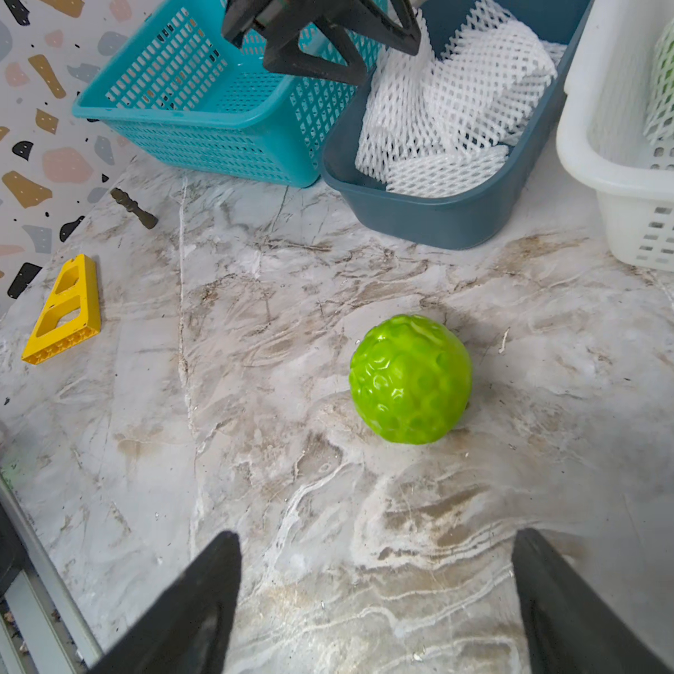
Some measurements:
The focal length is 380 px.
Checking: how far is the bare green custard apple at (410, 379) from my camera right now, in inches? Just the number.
7.9
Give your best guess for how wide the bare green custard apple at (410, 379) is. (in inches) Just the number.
2.8
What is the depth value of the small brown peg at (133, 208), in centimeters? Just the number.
45.4
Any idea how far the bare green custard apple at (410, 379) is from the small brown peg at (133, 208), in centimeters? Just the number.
43.3
